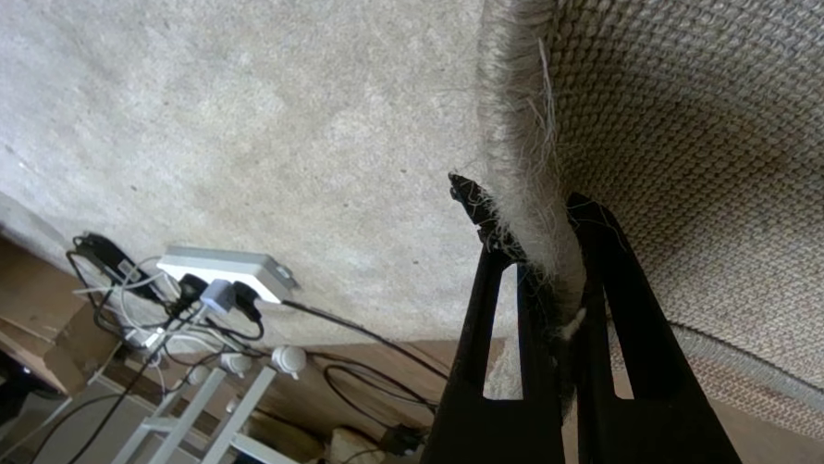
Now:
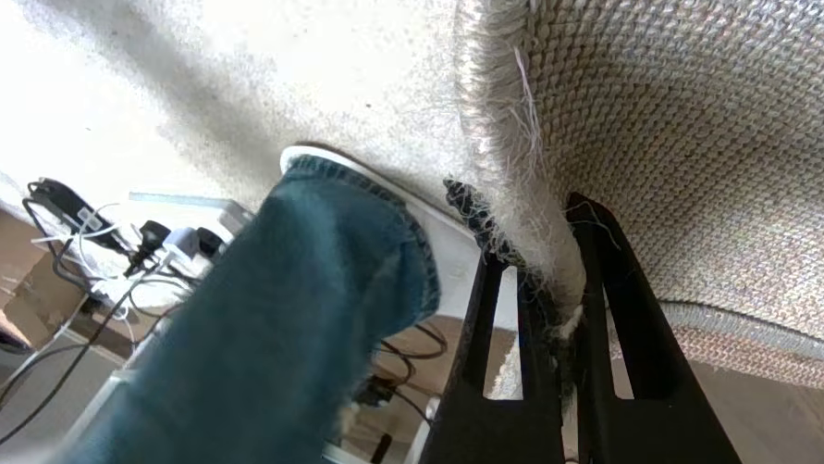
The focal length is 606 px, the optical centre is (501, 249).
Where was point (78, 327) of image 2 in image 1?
[113, 374]
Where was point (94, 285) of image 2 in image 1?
[128, 333]
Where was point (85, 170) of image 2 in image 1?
[129, 226]
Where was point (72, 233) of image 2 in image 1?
[113, 285]
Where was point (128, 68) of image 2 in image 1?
[176, 135]
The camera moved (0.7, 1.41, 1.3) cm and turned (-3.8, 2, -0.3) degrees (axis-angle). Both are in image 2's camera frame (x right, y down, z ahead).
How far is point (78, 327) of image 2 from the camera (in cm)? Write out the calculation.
In image 1: (113, 374)
Lens distortion: small
Without the rotation = (113, 374) rotated by (3.8, -2, 0.3) degrees = (87, 333)
Parallax in x = 87 - 78 = 9 px, too small to triangulate
Depth ≈ 155.5 cm
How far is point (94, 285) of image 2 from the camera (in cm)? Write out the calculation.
In image 1: (128, 333)
Lens distortion: small
Without the rotation = (128, 333) rotated by (3.8, -2, 0.3) degrees = (101, 292)
Parallax in x = 101 - 94 = 7 px, too small to triangulate
Depth ≈ 124.6 cm
